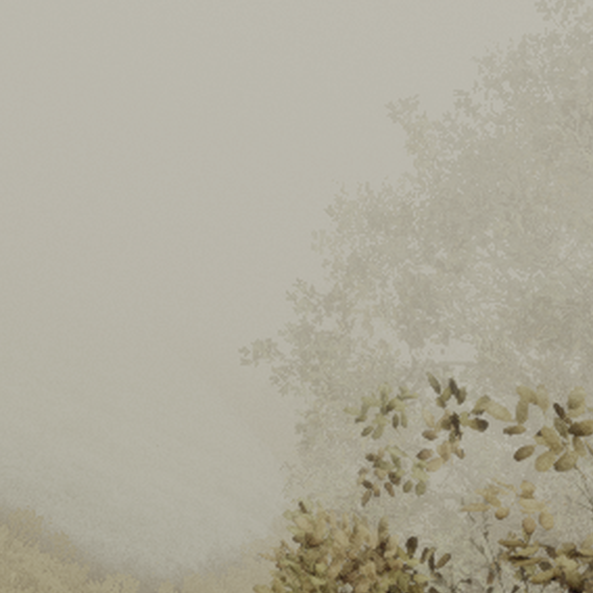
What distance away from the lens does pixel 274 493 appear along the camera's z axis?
24901 millimetres

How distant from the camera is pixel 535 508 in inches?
93.2

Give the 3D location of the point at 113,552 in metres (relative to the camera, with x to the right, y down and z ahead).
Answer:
(-3.88, 5.36, 13.68)

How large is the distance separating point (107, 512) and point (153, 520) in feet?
4.66

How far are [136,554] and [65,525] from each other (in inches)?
65.2

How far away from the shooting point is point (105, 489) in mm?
17176

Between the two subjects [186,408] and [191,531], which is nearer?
[191,531]

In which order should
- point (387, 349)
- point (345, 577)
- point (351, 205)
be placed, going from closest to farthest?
1. point (345, 577)
2. point (387, 349)
3. point (351, 205)

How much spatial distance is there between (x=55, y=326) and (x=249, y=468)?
18850 mm

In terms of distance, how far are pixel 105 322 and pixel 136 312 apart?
21259 mm

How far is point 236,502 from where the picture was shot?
2182cm

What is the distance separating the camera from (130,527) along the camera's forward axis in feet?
50.8

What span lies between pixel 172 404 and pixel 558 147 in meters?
25.4

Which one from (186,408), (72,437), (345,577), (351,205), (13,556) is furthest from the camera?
(186,408)

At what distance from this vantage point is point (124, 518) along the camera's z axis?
15837 mm

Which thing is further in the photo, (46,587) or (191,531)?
(191,531)

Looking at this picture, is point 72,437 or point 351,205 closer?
point 351,205
